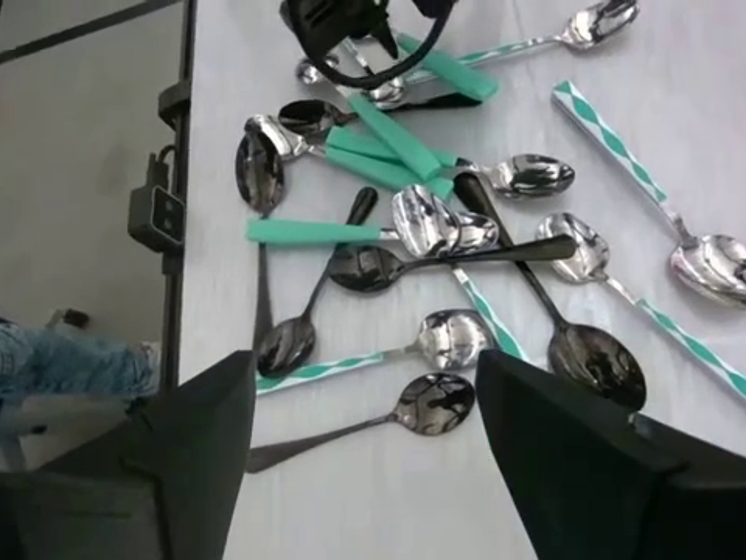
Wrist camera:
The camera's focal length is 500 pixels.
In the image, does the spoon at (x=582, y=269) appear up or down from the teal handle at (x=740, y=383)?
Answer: up
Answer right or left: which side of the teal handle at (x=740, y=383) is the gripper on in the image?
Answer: left
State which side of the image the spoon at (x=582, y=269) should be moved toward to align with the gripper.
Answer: left
